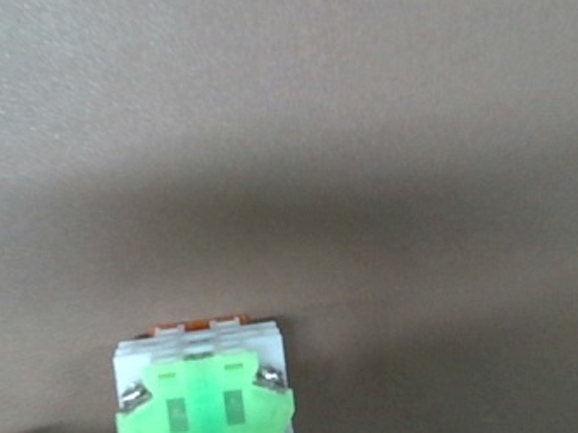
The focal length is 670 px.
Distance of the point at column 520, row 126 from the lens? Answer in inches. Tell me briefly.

The camera is separated from the point at column 520, row 126 by 6.7 inches.

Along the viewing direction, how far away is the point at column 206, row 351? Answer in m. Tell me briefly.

Along the camera's viewing axis, the point at column 206, row 351 is 0.148 meters out.

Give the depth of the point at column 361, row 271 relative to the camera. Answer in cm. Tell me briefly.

The range from the camera to the point at column 361, row 271 is 16.8 centimeters.

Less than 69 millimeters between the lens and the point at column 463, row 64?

No

